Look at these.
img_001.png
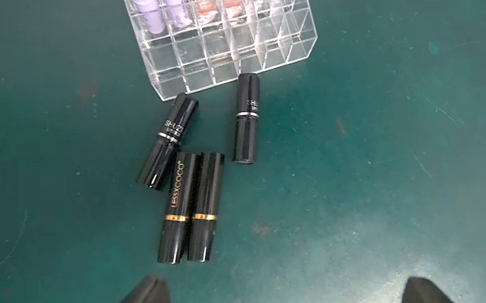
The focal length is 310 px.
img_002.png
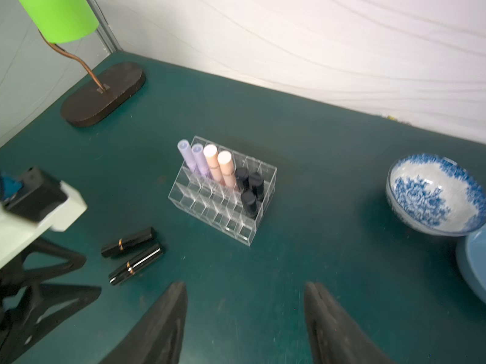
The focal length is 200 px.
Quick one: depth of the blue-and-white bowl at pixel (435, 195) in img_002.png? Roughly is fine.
311mm.

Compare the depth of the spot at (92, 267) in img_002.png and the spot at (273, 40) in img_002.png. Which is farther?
The spot at (273, 40) in img_002.png.

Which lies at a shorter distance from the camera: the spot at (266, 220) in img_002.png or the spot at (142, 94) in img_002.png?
The spot at (266, 220) in img_002.png.

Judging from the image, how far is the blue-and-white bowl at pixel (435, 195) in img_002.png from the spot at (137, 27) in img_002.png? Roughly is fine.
724mm.

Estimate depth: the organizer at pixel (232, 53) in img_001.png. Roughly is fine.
283mm.

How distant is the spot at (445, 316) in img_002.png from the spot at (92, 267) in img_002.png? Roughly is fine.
501mm.

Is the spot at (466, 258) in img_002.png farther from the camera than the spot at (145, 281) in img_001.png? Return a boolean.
True

